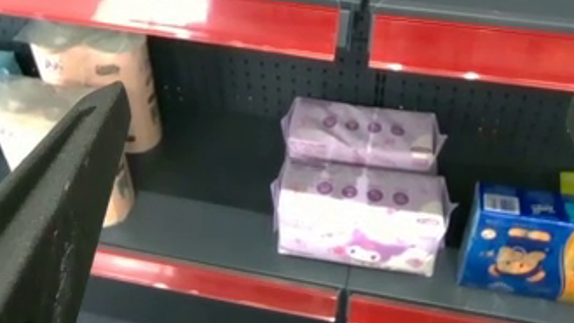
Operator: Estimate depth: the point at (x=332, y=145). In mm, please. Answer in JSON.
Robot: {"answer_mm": 685}
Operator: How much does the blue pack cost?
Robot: Can't tell from the photo.
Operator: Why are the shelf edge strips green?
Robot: They aren't green; they're red.
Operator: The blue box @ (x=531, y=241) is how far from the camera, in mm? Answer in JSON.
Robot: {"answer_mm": 598}
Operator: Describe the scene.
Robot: A dark store shelf with red edge strips holds several packaged goods. Two purple and white plastic-wrapped packs are stacked in the middle, with a blue pack on the right and tan, plastic-wrapped rolls on the left. A black gripper part reaches in from the left edge.
